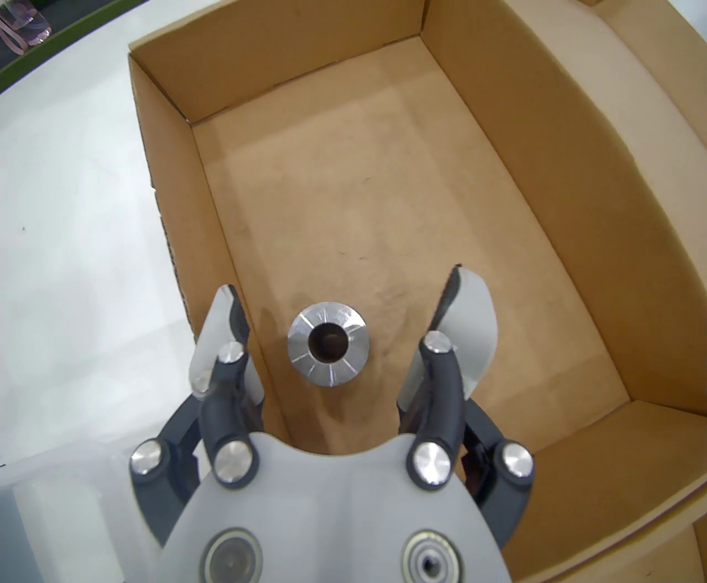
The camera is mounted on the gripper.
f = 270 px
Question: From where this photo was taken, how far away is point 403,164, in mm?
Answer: The camera is 184 mm from point 403,164.

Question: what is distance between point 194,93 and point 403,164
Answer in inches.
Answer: ~6.3 in

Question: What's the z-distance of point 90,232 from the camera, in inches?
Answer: Around 8.1 in.

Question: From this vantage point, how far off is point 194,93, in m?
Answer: Looks like 0.186 m.

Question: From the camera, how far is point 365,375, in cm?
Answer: 16.2 cm.

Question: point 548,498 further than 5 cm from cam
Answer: yes

